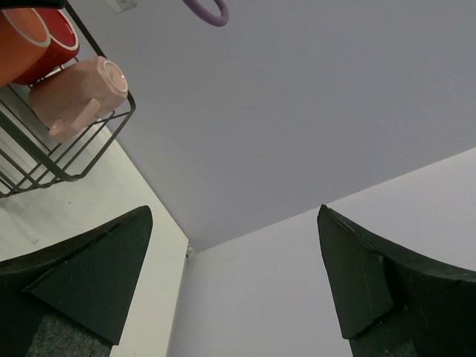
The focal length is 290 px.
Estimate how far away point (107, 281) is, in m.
0.104
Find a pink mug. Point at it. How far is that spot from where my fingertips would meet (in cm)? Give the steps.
Where the fingertips would meet: at (233, 213), depth: about 14.9 cm
Pink mug: at (70, 100), depth: about 38.4 cm
Forward = object depth - fingertip depth = 38.4 - 14.9 = 23.5 cm
Right of the fingertips: about -22.5 cm
Down from the fingertips: about -12.1 cm
Straight-line distance = sqrt(forward^2 + right^2 + down^2) = sqrt(23.5^2 + (-22.5)^2 + (-12.1)^2) = 34.7 cm
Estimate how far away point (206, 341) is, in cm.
53.8
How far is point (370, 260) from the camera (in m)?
0.087
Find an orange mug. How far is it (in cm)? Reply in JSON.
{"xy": [25, 40], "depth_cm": 28.6}
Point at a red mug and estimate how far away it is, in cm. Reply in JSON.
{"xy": [63, 48], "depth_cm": 36.6}
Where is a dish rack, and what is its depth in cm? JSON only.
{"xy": [73, 158], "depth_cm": 45.0}
